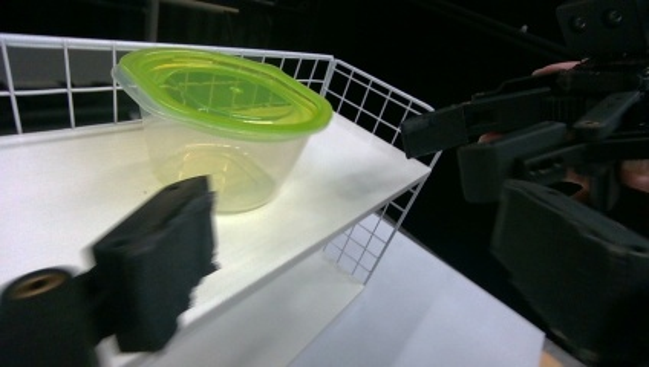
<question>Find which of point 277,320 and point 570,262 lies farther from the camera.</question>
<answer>point 277,320</answer>
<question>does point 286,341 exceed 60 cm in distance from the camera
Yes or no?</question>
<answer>no</answer>
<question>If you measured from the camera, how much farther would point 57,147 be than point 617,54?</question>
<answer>2.5 cm</answer>
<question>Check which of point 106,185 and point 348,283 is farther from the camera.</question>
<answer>point 348,283</answer>
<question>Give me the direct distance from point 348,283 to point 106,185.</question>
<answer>31.7 cm</answer>
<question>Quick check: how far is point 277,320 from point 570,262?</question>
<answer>32.9 cm</answer>
